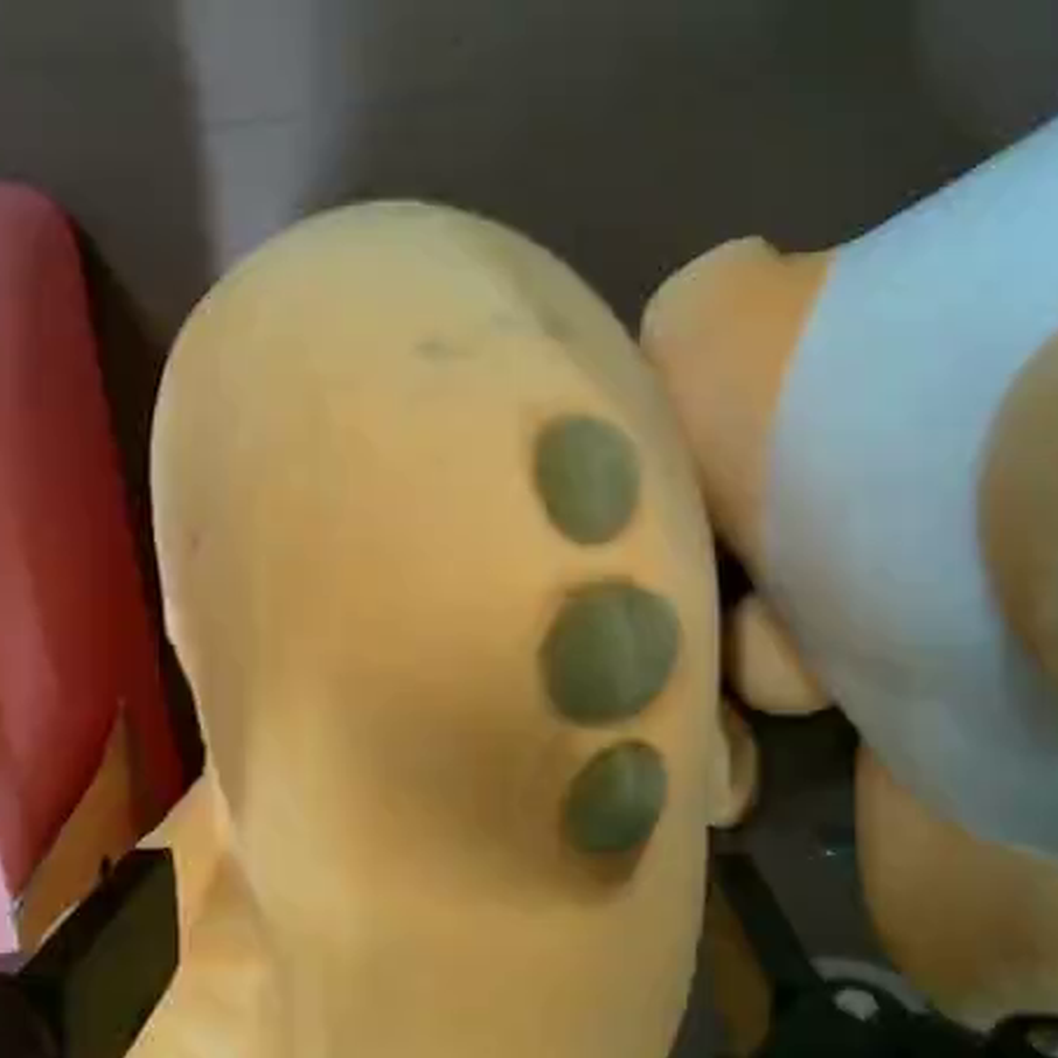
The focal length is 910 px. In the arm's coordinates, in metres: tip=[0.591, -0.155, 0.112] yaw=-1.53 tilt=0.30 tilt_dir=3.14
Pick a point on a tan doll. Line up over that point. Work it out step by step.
Tan doll: at (435, 554)
Where the gripper would land: (446, 867)
Error right in the picture ≈ -0.001 m
Error up in the picture ≈ 0.057 m
Picture right, in the arm's axes = (cos(yaw), sin(yaw)) = (cos(-1.53), sin(-1.53)) = (0.041, -0.999)
Picture up, in the arm's axes = (-sin(yaw), cos(yaw)) = (0.999, 0.041)
Move = error right × picture right + error up × picture up = -0.001 × (0.041, -0.999) + 0.057 × (0.999, 0.041) = (0.057, 0.003) m
New position = tip + move = (0.591, -0.155) + (0.057, 0.003) = (0.648, -0.152) m
Distance to move = √(0.057² + 0.003²) = 0.057 m
Already lined up (within 0.02 m)? 0.057 ≥ 0.02, so no
